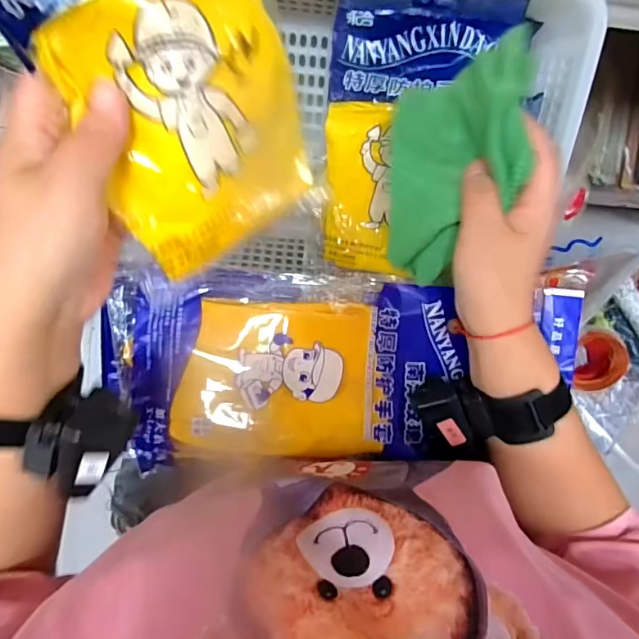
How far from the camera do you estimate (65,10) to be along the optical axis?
195mm

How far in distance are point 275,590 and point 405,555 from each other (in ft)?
0.200

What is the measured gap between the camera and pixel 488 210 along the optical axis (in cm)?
30.1

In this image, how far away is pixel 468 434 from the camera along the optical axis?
34.3cm

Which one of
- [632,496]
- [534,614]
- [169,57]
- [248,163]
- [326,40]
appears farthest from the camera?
[632,496]

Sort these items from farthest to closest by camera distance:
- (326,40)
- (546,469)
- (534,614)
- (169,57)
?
(326,40) → (546,469) → (169,57) → (534,614)

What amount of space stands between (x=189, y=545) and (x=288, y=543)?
4.6 cm

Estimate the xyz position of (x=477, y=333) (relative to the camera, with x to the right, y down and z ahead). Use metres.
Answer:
(0.108, 0.009, 0.324)

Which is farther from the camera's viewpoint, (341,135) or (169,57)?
(341,135)

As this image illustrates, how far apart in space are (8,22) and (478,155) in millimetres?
248

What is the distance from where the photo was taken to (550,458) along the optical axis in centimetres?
31.9

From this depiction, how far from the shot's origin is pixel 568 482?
12.56 inches

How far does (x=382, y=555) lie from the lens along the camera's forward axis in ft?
0.746

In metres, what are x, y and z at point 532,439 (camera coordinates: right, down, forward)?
(0.144, 0.081, 0.323)

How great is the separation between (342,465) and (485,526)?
4.08 inches

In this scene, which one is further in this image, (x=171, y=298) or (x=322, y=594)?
(x=171, y=298)

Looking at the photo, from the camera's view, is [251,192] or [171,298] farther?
[171,298]

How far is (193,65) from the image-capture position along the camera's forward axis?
0.737 ft

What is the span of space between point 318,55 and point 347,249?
0.514 feet

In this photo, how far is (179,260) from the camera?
277 millimetres

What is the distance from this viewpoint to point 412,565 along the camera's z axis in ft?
0.718

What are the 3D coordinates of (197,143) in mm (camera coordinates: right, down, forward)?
(-62, -90, 246)

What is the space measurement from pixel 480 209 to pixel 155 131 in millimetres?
197
